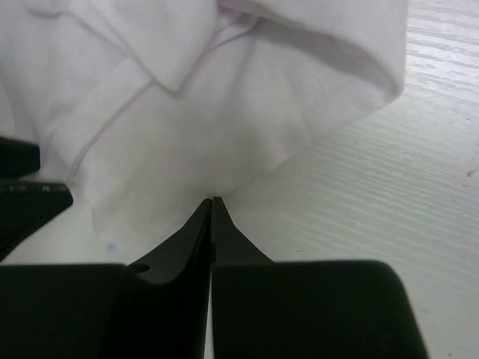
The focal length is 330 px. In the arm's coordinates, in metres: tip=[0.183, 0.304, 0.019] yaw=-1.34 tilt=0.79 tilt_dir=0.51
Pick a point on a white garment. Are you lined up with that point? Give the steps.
White garment: at (263, 102)
Spot straight below the gripper: (215, 203)
Gap right in the image: about 0.024 m
Gap up in the image: about 0.046 m
Image right, in the arm's axes = (cos(yaw), sin(yaw)) = (cos(-1.34), sin(-1.34)) = (0.229, -0.973)
Image up, in the arm's axes = (-sin(yaw), cos(yaw)) = (0.973, 0.229)
Move = gap right * image right + gap up * image up = 0.024 * (0.229, -0.973) + 0.046 * (0.973, 0.229) = (0.050, -0.013) m
Target = tip + move = (0.183, 0.304) + (0.050, -0.013) = (0.233, 0.291) m
Length of the move = sqrt(0.050^2 + (-0.013)^2) = 0.052 m
Lined up (within 0.02 m)? 0.052 >= 0.02, so no
